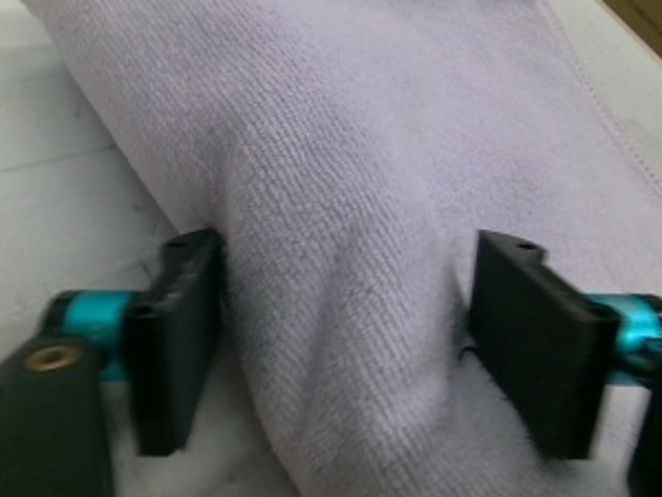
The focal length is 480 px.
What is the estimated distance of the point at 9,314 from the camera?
0.282 ft

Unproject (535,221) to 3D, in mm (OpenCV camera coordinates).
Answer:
(73, -10, 178)

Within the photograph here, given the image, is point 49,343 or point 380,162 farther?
point 380,162

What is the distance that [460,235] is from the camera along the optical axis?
138 mm

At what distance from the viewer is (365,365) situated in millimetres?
81

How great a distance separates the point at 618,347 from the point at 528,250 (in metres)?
0.025

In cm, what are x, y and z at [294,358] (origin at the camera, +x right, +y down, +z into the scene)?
(-0.6, 1.9, 8.2)

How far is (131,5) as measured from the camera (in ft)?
0.305

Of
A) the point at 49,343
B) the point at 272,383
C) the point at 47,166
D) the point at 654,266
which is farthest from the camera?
the point at 654,266

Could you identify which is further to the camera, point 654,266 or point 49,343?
point 654,266

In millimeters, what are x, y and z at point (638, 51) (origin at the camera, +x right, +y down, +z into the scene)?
(222, -142, 357)

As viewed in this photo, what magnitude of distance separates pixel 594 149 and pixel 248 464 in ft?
0.721

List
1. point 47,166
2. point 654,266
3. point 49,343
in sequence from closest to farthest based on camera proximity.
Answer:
point 49,343, point 47,166, point 654,266

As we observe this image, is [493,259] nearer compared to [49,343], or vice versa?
[49,343]

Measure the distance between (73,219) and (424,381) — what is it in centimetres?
7.9

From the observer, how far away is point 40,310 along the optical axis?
0.291 ft

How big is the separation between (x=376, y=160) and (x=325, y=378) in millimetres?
42

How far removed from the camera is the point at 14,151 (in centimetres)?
10.2

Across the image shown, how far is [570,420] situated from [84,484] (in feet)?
0.217

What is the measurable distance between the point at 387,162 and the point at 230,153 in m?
0.031

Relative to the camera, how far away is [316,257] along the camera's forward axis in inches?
3.31

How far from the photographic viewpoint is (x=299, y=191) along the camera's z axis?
86 mm

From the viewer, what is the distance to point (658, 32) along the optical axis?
224.1cm
